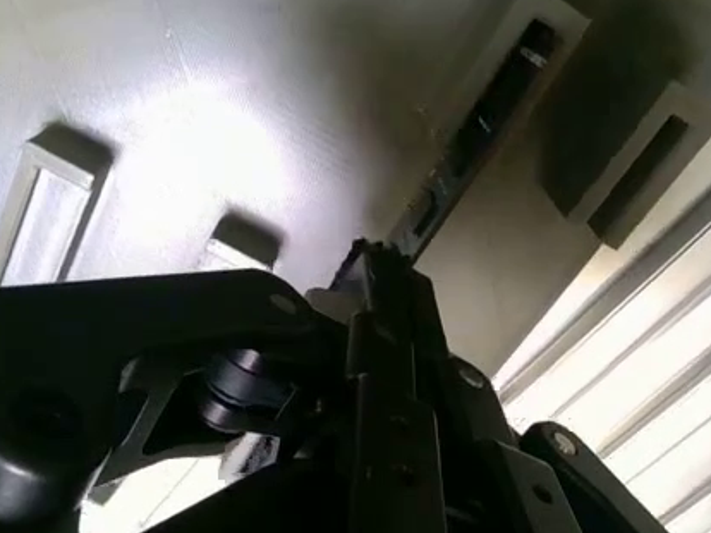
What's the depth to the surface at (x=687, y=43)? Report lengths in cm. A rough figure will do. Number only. 16
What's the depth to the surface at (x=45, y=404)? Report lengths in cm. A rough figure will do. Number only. 7
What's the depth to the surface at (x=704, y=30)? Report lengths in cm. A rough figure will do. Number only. 16
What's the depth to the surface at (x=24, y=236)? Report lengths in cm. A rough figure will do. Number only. 17
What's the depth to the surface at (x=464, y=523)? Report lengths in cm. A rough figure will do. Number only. 9
